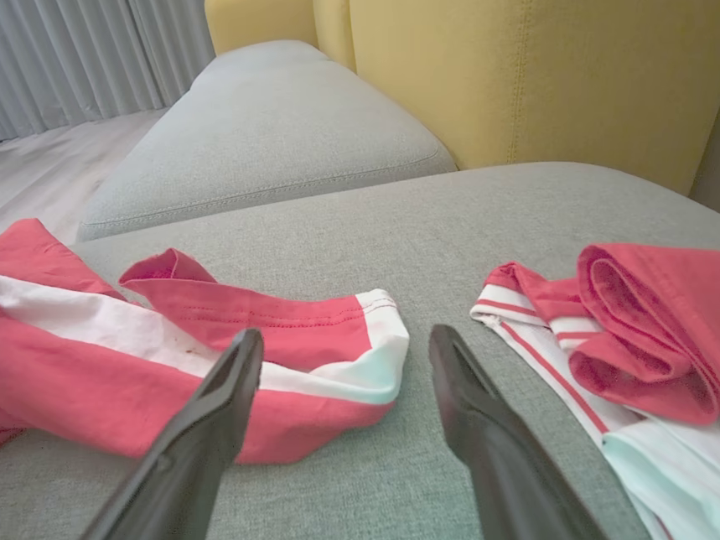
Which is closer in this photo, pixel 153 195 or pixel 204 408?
pixel 204 408

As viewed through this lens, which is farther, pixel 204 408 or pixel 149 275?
pixel 149 275

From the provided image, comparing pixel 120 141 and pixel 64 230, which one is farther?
pixel 120 141

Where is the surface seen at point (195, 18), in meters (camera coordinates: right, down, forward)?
(-1.204, -1.841, 3.096)

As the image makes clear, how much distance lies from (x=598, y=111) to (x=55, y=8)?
3.74m

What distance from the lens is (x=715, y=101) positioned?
536mm

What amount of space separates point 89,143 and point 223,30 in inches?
43.33

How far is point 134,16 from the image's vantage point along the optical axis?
9.846 ft

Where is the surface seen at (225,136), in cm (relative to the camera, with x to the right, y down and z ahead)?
(-21.2, -21.0, 66.2)

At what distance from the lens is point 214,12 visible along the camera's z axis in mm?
2408

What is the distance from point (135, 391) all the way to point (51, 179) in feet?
7.92

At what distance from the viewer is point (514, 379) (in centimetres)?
18.2

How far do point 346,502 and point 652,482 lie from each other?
0.10 m

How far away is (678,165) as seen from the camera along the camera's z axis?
57.7 cm

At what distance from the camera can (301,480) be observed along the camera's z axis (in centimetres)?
15.0

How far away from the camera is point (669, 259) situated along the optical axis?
17.8 cm

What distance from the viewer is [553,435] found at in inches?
6.28

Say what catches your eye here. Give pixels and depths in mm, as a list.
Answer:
- curtains (55,46): 2967 mm
